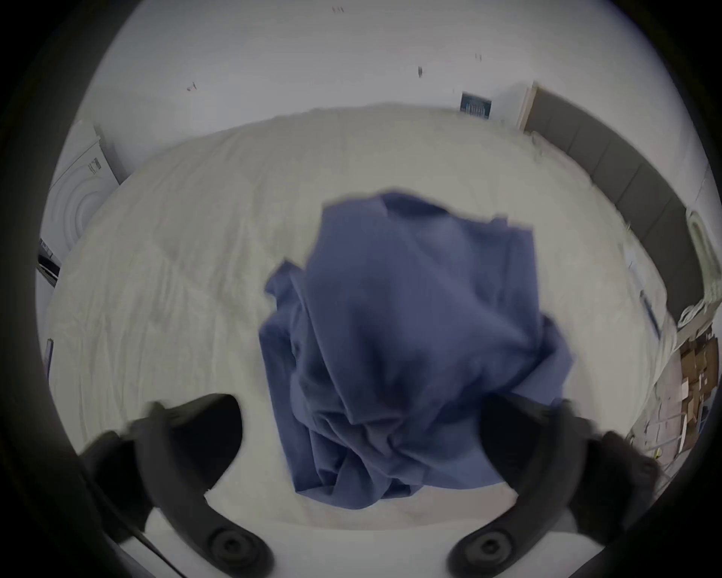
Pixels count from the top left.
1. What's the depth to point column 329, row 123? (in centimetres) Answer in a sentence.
In camera coordinates, point column 329, row 123 has a depth of 47.9 cm.
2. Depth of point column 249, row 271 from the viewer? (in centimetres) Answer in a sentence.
By my estimate, point column 249, row 271 is 20.8 cm from the camera.
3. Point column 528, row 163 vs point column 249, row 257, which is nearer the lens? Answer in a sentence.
Between point column 528, row 163 and point column 249, row 257, the lens is nearest to point column 249, row 257.
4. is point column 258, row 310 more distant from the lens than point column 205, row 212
no
